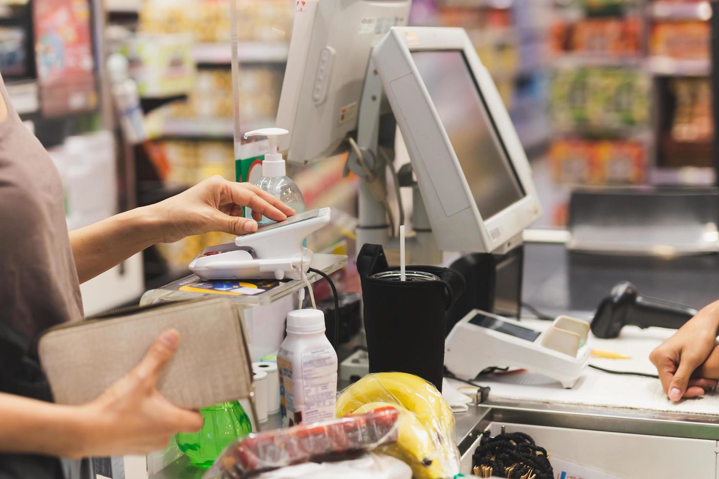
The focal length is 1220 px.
How much distance separates the camera from the white card machine stand located at 518,347 (meters)? Digits only. 1.57
How far away from the viewer does point 350,134 sit (meters)? Digits only. 1.70
Next: the pos touchscreen monitor located at 457,139 or the white capped bottle located at 307,370, which is closer to the camera? white capped bottle
Can you tell me which is farther away, the beige leather wallet or the black tumbler cup? black tumbler cup
So how far is the beige leather wallet located at 129,342 from the black tumbler cup located at 406,315 (meters)? Digits only. 0.39
Hey, which is nearer the camera, point 222,269 or point 219,352? point 219,352
Please estimate how far the white capped bottle located at 307,370 lies from the white card machine stand located at 518,347. Measure in meters. Digits only. 0.43
